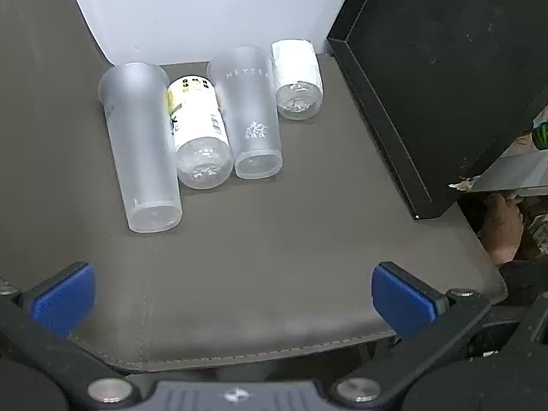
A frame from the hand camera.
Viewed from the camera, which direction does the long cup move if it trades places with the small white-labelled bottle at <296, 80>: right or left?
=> right
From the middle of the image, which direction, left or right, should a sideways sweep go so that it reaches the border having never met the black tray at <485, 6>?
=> left
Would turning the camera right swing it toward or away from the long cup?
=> away from
